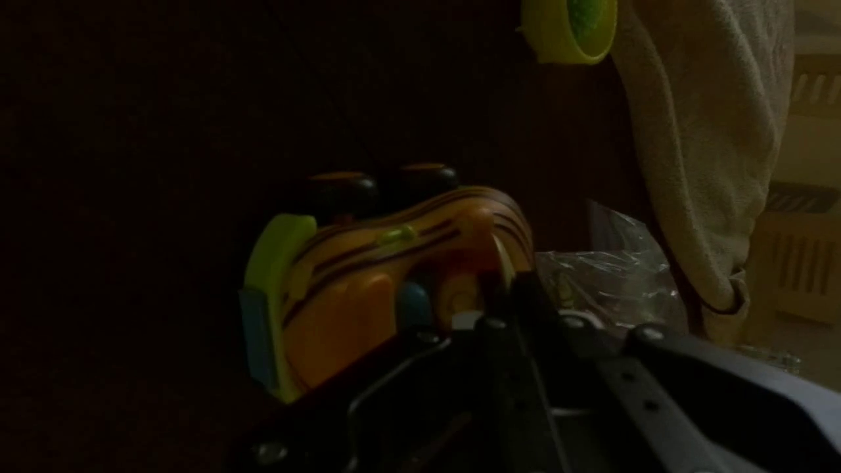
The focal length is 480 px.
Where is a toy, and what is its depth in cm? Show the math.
Position in the image: (351, 280)
Opposite edges: (242, 316), (508, 197)
Size in the image = √((508 - 242)² + (316 - 197)²) = 291 px
True size ≈ 9.7 cm
Distance from the camera = focal length × true size / size in the image = 480 × 9.7 / 291 = 16.0 cm
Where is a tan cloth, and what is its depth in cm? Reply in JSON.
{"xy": [702, 53], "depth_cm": 41.9}
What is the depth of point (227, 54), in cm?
15.8
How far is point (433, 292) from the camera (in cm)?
15.7
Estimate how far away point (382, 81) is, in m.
0.204
